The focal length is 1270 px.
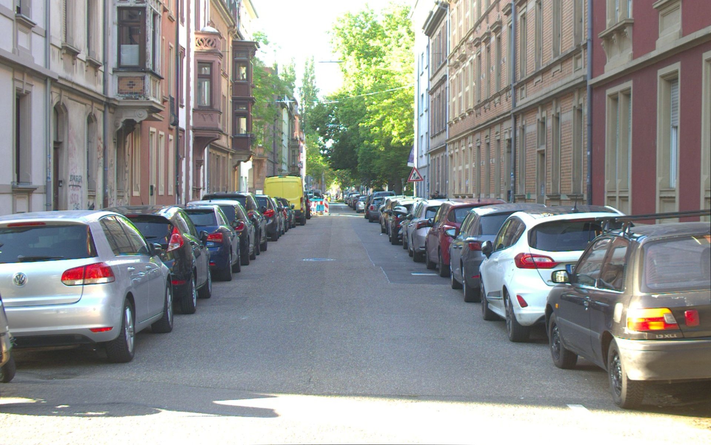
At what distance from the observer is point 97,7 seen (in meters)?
31.7

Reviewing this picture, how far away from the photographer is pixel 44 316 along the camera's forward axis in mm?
11413

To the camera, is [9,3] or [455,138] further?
[455,138]

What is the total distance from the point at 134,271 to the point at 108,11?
22078 mm

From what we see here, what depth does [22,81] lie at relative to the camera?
24.4 meters

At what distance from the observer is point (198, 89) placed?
174 feet

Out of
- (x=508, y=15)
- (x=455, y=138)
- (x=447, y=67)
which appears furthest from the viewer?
(x=447, y=67)

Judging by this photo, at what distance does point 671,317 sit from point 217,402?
344 cm

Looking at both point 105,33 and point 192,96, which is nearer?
point 105,33

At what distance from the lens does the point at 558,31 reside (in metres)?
35.0

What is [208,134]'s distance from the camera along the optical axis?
181 feet

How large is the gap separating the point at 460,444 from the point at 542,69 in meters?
30.6

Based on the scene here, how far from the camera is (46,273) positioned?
1148 centimetres

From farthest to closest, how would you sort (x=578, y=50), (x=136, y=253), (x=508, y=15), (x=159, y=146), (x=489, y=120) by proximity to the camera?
1. (x=489, y=120)
2. (x=508, y=15)
3. (x=159, y=146)
4. (x=578, y=50)
5. (x=136, y=253)

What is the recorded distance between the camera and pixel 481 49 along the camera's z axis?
53.9 metres

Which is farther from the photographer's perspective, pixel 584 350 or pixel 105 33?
pixel 105 33

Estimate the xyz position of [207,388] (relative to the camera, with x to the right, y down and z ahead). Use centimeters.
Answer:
(-120, 139, 1044)

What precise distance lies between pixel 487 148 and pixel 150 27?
20376 mm

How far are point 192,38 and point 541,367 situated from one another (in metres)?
40.5

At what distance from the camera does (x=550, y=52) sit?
36.7m

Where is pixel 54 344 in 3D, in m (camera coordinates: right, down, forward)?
(-2.71, 1.14, 11.51)

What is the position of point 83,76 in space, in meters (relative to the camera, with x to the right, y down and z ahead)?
(-6.37, -3.33, 30.00)

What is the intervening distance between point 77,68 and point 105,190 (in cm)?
454
